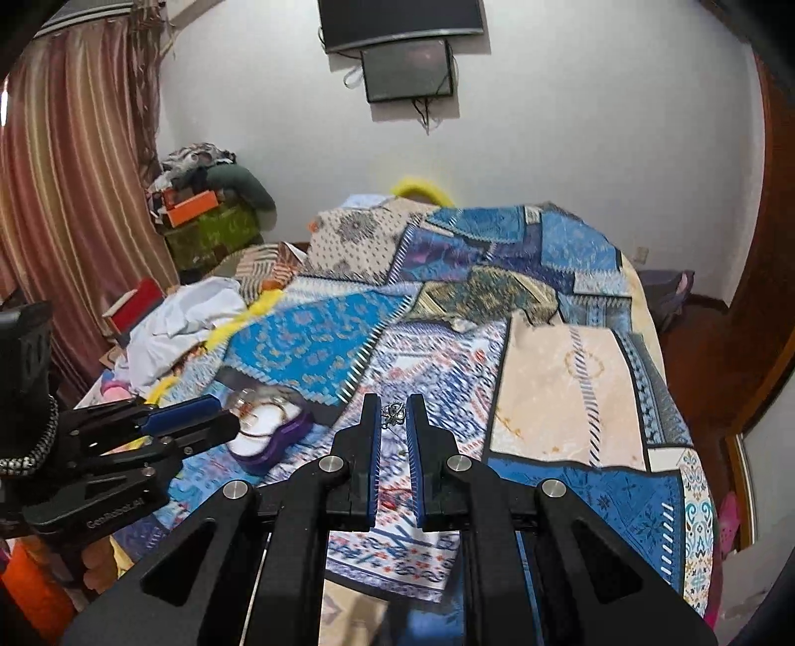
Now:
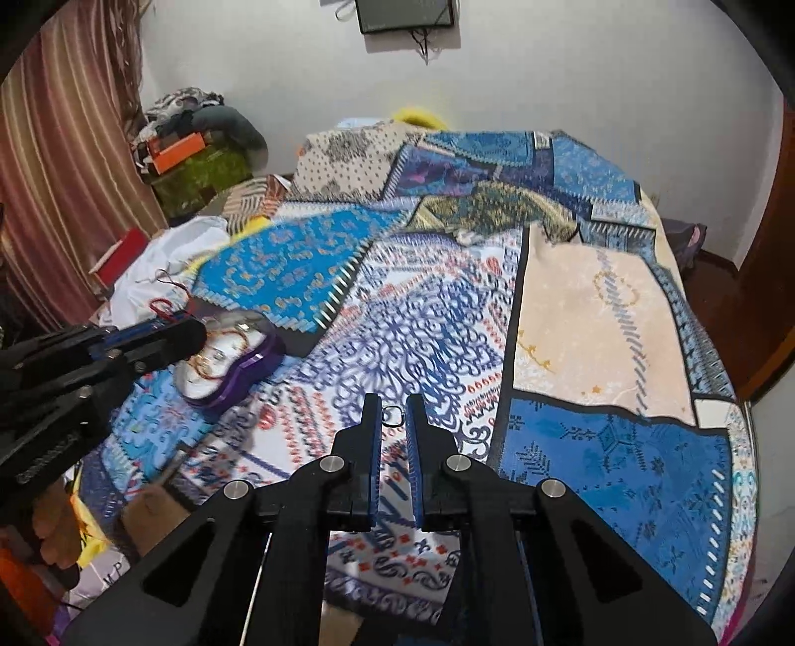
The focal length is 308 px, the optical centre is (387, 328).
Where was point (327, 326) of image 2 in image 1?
[348, 401]
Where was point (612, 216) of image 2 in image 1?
[592, 289]
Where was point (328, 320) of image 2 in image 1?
[349, 396]
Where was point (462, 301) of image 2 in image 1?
[455, 387]
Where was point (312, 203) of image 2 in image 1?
[324, 280]
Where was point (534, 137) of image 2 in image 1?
[525, 212]
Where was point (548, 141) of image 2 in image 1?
[538, 215]
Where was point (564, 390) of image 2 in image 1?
[530, 451]
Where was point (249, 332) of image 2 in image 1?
[285, 405]
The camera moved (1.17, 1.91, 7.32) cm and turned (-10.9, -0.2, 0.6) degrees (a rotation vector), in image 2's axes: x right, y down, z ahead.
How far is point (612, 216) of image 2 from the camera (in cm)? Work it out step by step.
In image 1: (592, 289)
Lens distortion: too large to triangulate
Depth by eye ≈ 40.2 cm
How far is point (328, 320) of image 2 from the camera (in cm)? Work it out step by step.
In image 1: (349, 396)
Lens distortion: small
Corrected for the turn = (349, 396) rotated by (10.9, 0.2, -0.6) degrees = (351, 337)
Disparity in x = 351 - 328 = 23 px
Pixels from centre = 351 - 387 = -36 px
Depth = (focal length * move right - pixels from centre * move ahead) / disparity = (308 * 1.17 - (-36) * 7.32) / 23 = (360.36 - (-263.52)) / 23 = 623.88 / 23 = 27.1 cm
